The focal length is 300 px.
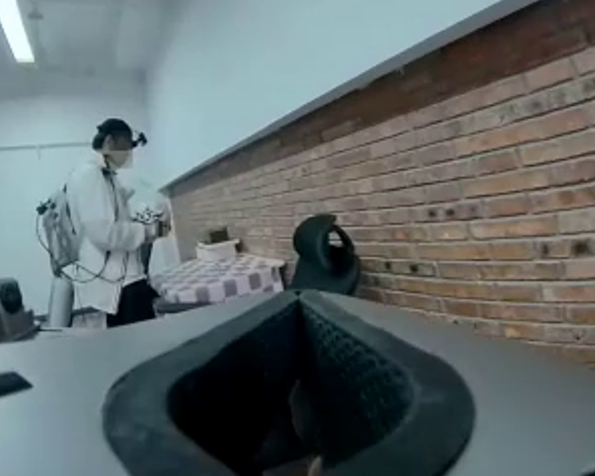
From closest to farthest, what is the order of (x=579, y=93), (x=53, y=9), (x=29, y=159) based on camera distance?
1. (x=579, y=93)
2. (x=53, y=9)
3. (x=29, y=159)

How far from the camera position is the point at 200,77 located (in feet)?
6.023

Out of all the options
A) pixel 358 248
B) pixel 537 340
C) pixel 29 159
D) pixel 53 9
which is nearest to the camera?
pixel 537 340

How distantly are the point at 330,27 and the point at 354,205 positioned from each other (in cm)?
67.6

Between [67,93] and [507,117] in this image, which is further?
[67,93]

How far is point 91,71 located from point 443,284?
4.502 metres

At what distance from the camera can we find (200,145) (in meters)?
2.066

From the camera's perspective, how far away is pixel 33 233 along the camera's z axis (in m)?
3.054

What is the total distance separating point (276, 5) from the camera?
1021 millimetres

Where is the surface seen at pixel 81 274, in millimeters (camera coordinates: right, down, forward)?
(-1085, 241, 1410)

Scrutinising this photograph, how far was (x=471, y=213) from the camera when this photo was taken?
813mm

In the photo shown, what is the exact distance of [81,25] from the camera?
2.196m

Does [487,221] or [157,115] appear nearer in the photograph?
[487,221]

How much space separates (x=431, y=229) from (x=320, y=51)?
2.347 feet

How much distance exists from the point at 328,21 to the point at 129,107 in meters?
3.661

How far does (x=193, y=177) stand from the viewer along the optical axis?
9.092 feet

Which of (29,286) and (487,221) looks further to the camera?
(29,286)

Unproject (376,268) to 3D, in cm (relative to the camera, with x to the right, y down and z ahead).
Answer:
(30.0, 12.1, 117.1)

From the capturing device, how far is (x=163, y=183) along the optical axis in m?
3.310

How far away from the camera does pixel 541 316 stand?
2.369 feet

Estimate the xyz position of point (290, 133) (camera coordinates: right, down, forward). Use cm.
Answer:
(-3.4, -49.6, 139.3)

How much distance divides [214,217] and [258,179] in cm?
91.8

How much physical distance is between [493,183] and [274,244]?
1.241m
